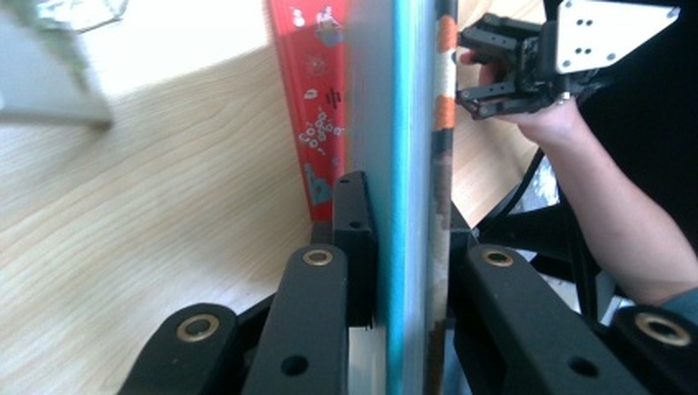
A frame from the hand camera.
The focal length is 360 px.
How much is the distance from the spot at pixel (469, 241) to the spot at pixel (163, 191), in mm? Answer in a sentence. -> The Euclidean distance from the spot at pixel (469, 241) to the spot at pixel (163, 191) measures 230 mm.
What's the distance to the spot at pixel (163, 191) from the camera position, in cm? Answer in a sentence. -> Seen from the camera, the spot at pixel (163, 191) lies at a depth of 24.9 cm.
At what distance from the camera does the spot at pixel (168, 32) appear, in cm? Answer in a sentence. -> Seen from the camera, the spot at pixel (168, 32) lies at a depth of 24.3 cm.
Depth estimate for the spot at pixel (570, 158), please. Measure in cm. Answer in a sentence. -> Seen from the camera, the spot at pixel (570, 158) lies at a depth of 38.4 cm.
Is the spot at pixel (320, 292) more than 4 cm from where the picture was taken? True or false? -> True.
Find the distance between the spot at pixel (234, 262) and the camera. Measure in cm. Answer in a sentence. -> From the viewpoint of this photo, the spot at pixel (234, 262) is 28.2 cm away.
